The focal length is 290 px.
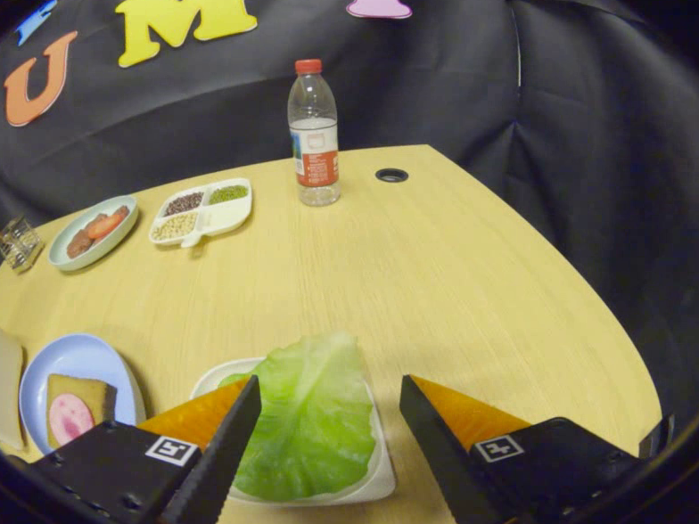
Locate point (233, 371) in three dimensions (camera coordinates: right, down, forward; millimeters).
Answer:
(-95, 104, 206)

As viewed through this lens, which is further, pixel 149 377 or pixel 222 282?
pixel 222 282

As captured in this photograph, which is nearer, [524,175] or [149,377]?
[149,377]

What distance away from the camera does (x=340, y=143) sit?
69.5 centimetres

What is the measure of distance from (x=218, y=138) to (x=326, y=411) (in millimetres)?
697

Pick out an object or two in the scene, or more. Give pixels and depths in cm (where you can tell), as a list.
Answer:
- small glass holder (16, 242)
- white tray (381, 476)
- pale green lettuce leaf (309, 414): 15.6 cm
- water bottle (315, 135)
- light blue plate (78, 357)

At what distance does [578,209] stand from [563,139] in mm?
215

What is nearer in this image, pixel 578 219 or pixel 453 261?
pixel 453 261

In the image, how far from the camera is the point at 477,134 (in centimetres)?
71.1

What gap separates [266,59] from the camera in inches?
18.84

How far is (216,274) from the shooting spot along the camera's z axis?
307 mm

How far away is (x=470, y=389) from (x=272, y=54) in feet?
2.543

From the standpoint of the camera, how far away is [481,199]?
1.413 ft

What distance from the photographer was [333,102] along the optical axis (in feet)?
1.015

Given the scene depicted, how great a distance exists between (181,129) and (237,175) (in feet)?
0.819

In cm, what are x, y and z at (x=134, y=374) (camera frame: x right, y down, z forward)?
(-20.6, 12.7, 19.7)

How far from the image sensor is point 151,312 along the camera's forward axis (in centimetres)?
25.9

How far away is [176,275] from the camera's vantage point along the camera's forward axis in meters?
0.305
